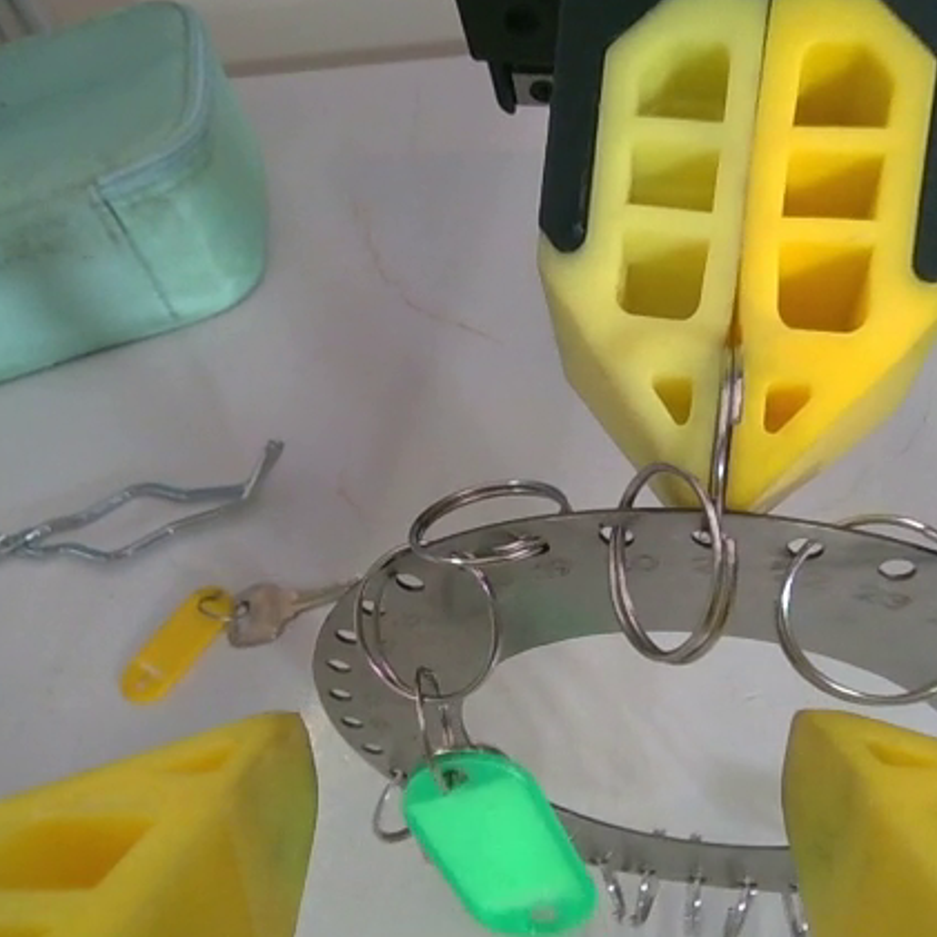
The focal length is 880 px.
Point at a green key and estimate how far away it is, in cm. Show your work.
Position in the image: (479, 817)
Edges: (445, 880), (554, 814)
Apparent span = sqrt((554 - 445)^2 + (880 - 814)^2) = 127 px
Actual span: about 2.0 cm
Distance from the camera = focal length * actual span / apparent span = 880 * 2.0 / 127 = 13.9 cm
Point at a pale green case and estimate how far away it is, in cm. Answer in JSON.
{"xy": [38, 201], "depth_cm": 40.0}
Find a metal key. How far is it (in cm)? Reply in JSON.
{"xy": [268, 606], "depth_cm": 32.2}
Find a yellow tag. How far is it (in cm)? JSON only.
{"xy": [199, 622], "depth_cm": 32.0}
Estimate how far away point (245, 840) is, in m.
0.08
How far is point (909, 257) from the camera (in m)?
0.10
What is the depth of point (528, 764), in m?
0.27
